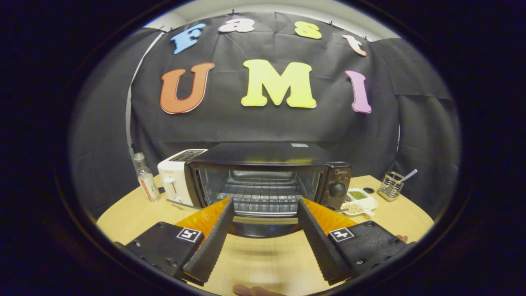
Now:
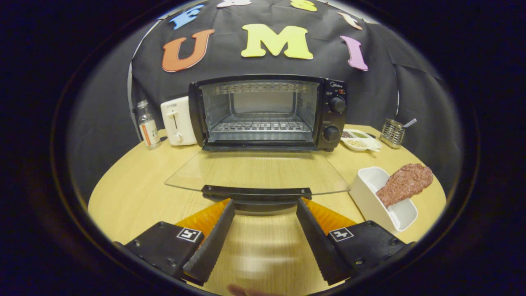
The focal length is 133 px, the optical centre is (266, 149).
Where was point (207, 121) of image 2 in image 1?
[206, 196]
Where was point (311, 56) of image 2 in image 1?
[314, 104]
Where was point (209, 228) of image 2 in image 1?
on the gripper
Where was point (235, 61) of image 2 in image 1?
[235, 110]
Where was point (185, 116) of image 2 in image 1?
[182, 183]
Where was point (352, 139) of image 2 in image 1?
[350, 203]
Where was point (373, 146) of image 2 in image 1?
[370, 207]
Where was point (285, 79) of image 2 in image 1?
[287, 170]
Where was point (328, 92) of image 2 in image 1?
[330, 180]
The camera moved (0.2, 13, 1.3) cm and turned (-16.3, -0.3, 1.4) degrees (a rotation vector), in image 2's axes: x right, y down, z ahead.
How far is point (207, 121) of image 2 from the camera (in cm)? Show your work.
In image 1: (206, 196)
Lens distortion: too large to triangulate
Estimated depth ≈ 28.4 cm
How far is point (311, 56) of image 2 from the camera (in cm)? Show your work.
In image 1: (314, 104)
Lens distortion: too large to triangulate
Estimated depth ≈ 46.3 cm
